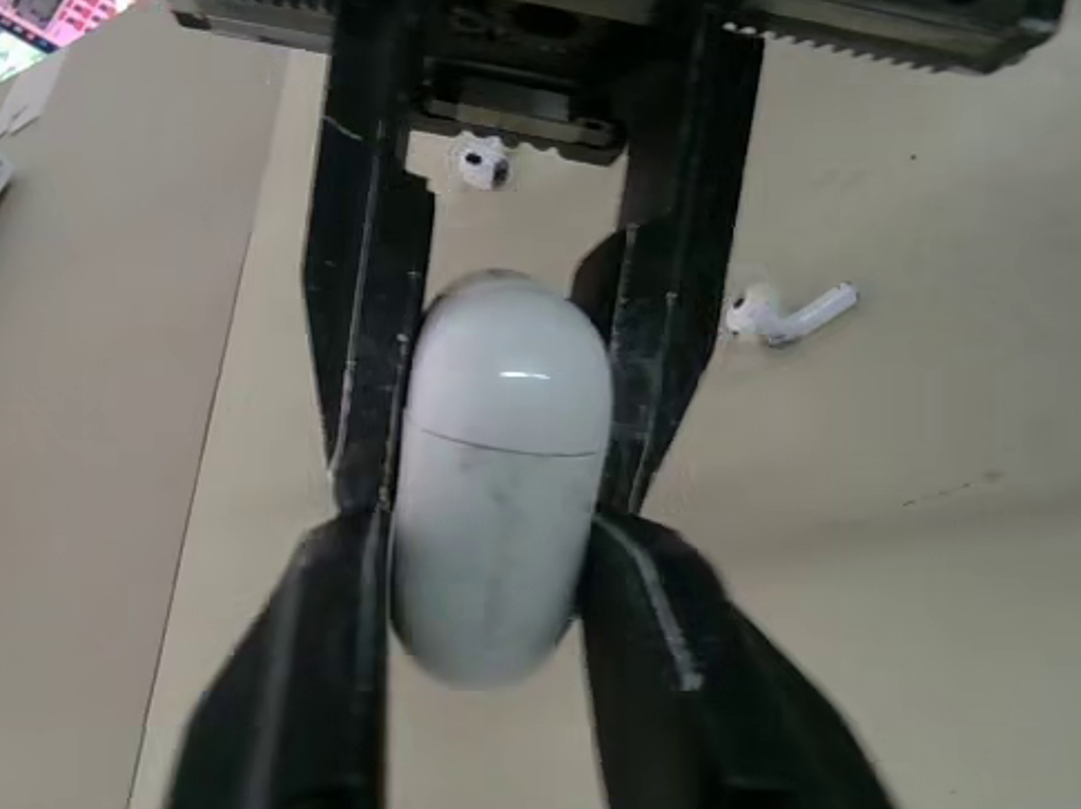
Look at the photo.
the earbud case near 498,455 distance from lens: 8.2 centimeters
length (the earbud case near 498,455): 4.2 centimeters
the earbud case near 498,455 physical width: 2.0 centimeters
